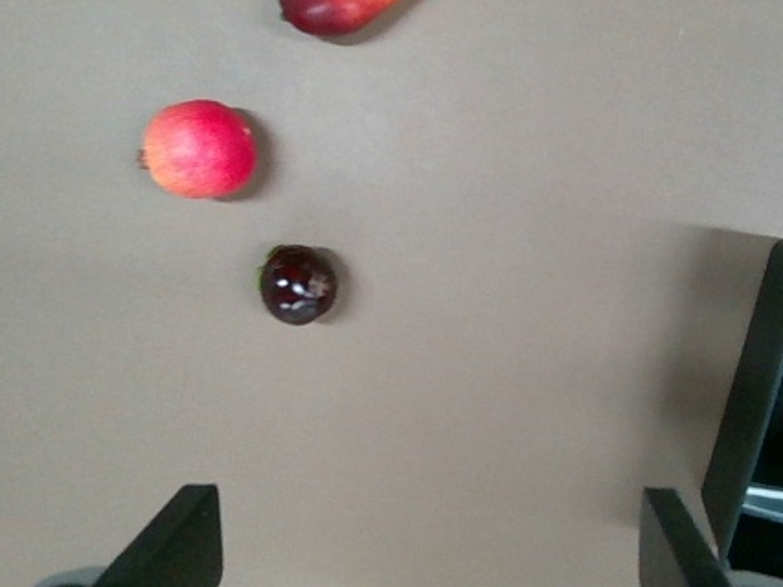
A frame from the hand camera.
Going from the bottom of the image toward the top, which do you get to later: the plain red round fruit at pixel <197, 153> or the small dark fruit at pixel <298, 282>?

the plain red round fruit

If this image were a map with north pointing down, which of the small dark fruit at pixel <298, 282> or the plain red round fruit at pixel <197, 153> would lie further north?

the small dark fruit

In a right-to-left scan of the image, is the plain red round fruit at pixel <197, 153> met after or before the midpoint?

after

